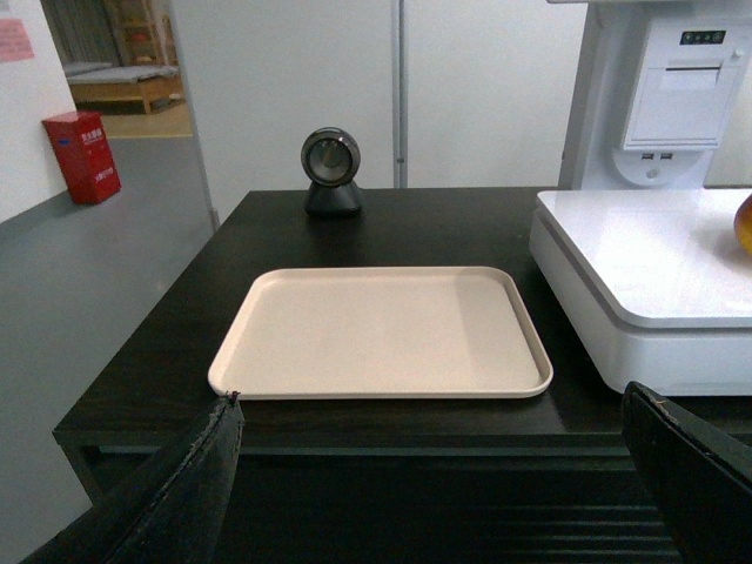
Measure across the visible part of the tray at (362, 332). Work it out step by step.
True span ≈ 29.9 cm
Endpoints: (227, 333), (534, 332)
Span in pixels = √((534 - 227)² + (333 - 332)²) = 307 px
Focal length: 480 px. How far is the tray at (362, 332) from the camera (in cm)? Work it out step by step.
Distance = focal length · true span / span in pixels = 480 · 29.9 / 307 = 46.7 cm
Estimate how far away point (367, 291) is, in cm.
54.9
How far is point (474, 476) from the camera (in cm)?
37.6
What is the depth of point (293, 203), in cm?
80.4
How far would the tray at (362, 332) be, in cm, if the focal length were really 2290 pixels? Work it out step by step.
Distance = focal length · true span / span in pixels = 2290 · 29.9 / 307 = 223.0 cm
